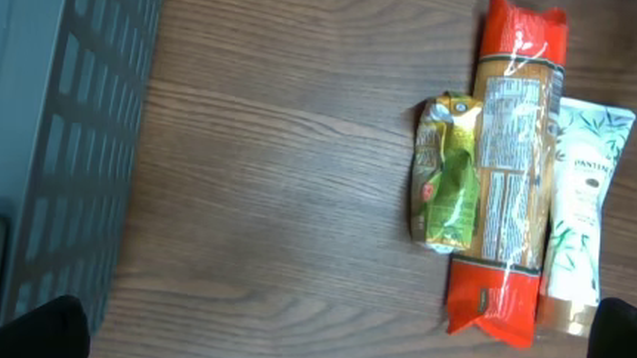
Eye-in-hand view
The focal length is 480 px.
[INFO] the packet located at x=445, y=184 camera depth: 0.389 m
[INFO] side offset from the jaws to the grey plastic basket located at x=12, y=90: 0.120 m left
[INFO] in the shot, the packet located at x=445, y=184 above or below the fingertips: above
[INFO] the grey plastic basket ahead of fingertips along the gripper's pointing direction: 0.100 m
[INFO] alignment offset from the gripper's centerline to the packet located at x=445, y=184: 0.091 m right, then 0.121 m down
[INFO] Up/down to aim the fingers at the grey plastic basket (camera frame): up
